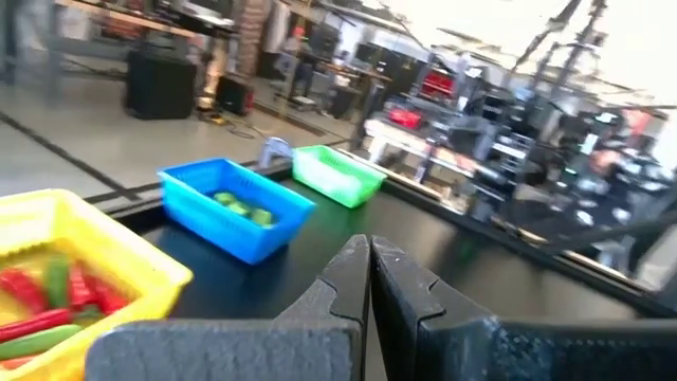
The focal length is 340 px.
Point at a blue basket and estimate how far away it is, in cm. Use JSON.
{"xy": [257, 245], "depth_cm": 35.2}
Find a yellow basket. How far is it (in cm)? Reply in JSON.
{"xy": [48, 217], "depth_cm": 28.1}
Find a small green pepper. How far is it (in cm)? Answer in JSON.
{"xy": [57, 273], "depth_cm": 27.0}
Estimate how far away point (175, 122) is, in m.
3.532
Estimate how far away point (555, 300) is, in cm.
54.6
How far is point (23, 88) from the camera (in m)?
3.026
